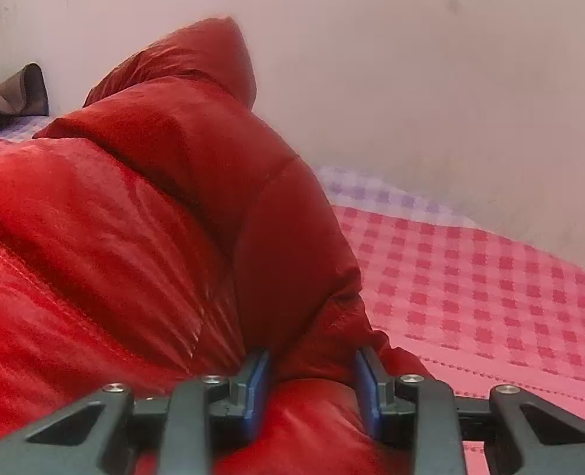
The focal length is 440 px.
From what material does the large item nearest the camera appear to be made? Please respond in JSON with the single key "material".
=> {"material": "fabric"}
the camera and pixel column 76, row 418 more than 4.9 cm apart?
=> Yep
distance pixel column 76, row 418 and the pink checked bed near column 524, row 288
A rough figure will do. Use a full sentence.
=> Measured point to point, pixel column 76, row 418 and the pink checked bed near column 524, row 288 are 38 cm apart.
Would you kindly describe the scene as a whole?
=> A bunched-up red item, which looks like a padded garment, fills much of the left and centre of the view. Behind it is a surface covered with a pink checked cloth, with a plain pale wall or panel beyond. Dark gripper fingers are visible along the lower edge, and part of a dark object appears at the far left.
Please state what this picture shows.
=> The picture shows a crumpled piece of fabric, seen close up, with the dark fingers of a gripper in front of it.
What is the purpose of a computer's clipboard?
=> Temporarily holding copied or cut data
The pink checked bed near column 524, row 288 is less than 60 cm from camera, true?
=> Yep
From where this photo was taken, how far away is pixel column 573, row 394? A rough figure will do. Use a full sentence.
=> Pixel column 573, row 394 sits 25 cm from the camera.
